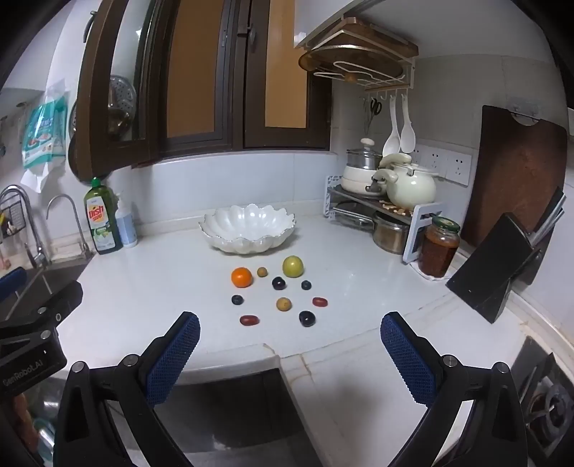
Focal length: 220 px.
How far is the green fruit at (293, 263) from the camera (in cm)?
49.0
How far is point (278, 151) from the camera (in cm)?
77.3
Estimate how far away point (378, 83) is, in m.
0.551
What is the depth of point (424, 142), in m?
0.570
